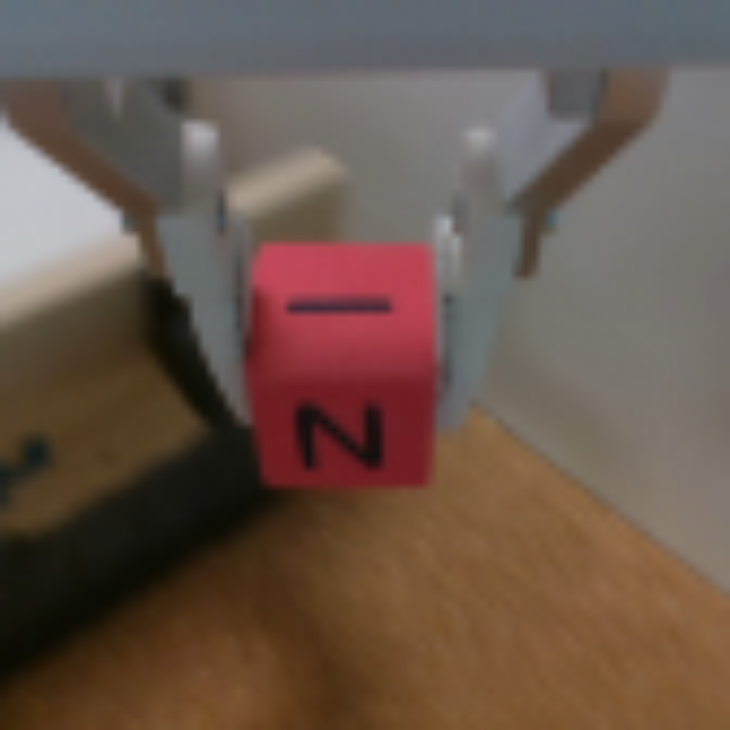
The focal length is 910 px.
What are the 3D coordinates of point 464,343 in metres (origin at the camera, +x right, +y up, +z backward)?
(0.018, 0.005, -0.180)

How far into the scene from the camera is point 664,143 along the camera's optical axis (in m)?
0.33

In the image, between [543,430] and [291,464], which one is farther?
[543,430]

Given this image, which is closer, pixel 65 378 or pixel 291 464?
pixel 291 464

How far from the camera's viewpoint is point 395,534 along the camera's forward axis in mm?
428

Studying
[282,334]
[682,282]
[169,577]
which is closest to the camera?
[282,334]

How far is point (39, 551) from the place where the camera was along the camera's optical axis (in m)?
0.32

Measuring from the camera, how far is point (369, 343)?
0.581ft

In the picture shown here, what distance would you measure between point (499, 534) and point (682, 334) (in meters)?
0.13

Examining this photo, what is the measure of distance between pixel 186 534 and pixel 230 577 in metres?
0.03

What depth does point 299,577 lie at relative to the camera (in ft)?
1.34

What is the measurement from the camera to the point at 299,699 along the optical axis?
371mm

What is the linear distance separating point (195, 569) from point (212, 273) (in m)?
0.27

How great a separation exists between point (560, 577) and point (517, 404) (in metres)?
0.09

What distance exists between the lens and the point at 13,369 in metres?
0.29

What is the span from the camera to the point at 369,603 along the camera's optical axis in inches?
15.83

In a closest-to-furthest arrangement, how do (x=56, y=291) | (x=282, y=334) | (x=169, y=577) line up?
(x=282, y=334)
(x=56, y=291)
(x=169, y=577)

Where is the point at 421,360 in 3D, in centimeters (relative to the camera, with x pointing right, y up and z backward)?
(0.9, 0.1, -17.5)

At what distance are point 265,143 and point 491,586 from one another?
0.27 meters

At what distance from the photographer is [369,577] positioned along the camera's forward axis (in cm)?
41.1

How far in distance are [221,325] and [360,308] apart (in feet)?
0.09

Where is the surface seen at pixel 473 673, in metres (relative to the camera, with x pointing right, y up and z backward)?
(0.042, -0.128, -0.383)
